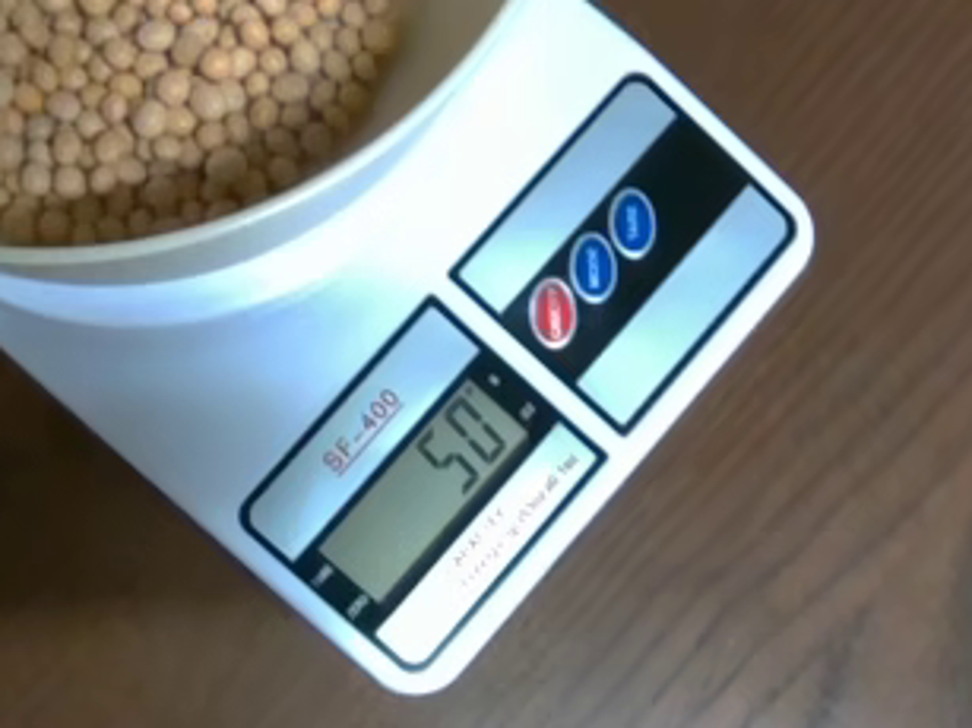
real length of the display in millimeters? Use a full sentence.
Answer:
The span of the display along its longest direction is 53 mm.
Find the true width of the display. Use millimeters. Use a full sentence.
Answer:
The width of the display is 20 mm.
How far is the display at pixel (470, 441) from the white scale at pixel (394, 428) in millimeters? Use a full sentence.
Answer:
The 3D distance between the display at pixel (470, 441) and the white scale at pixel (394, 428) comes to 18 mm.
